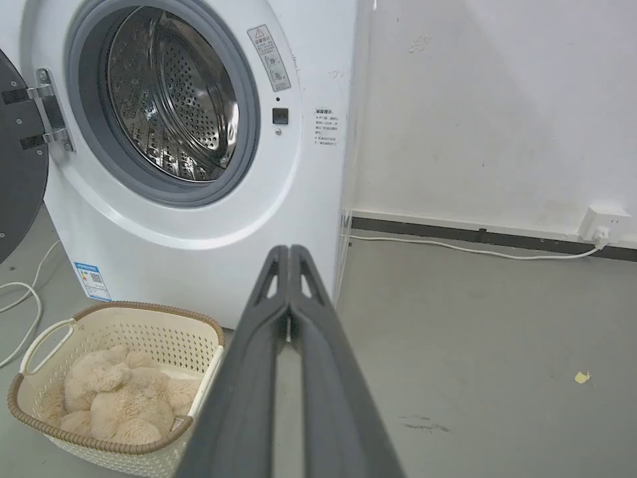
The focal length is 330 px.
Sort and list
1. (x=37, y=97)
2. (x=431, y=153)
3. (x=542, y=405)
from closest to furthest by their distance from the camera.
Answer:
1. (x=37, y=97)
2. (x=542, y=405)
3. (x=431, y=153)

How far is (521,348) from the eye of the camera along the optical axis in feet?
2.436

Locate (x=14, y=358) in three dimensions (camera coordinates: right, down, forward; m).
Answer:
(-0.655, 0.261, 0.620)

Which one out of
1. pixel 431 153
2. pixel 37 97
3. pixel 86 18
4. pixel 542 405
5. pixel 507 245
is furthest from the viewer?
pixel 507 245

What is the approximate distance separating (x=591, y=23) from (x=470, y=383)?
819mm

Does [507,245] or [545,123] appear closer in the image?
[545,123]

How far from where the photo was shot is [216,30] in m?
0.402

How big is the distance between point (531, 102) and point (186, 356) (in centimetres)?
99.4

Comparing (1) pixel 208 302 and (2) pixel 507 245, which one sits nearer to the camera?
(1) pixel 208 302

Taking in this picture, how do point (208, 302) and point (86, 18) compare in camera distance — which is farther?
point (208, 302)

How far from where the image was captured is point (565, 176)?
935 mm

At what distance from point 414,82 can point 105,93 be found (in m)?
0.724

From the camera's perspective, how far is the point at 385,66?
0.858 m

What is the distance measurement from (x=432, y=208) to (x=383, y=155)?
0.747 ft

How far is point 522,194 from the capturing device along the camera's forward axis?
3.217 ft

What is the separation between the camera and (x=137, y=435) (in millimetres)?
438

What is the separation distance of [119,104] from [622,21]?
1.074 m

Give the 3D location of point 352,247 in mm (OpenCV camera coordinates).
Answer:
(102, 26, 1044)

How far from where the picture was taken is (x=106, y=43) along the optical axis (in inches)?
19.20

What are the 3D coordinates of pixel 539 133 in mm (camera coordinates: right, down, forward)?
(567, -272, 887)

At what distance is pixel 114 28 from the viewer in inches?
18.62

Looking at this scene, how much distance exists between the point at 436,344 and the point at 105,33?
85.7 cm

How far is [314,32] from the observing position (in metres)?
0.375
